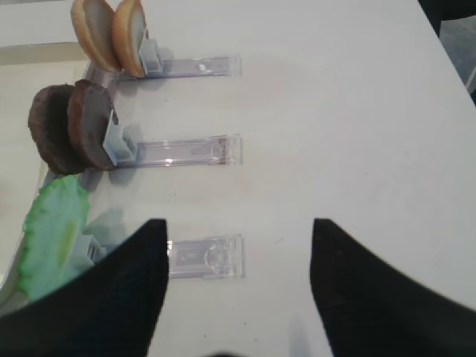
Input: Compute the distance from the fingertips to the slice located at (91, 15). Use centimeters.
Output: 35.1
